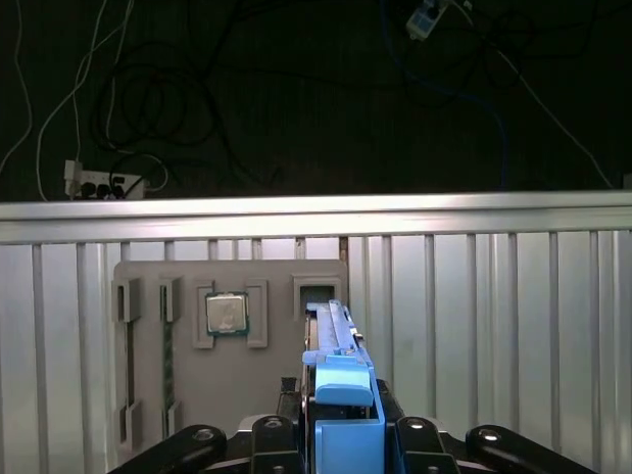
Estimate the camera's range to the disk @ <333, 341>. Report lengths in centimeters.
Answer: 16.9 centimeters.
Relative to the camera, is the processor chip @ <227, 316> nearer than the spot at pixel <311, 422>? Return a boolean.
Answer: False
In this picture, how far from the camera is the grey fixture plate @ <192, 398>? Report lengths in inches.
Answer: 14.1 inches.
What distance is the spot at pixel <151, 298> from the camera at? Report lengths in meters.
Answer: 0.353 meters.
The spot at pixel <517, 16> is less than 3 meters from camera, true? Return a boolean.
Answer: True
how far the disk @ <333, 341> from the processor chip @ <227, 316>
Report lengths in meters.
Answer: 0.198 meters.
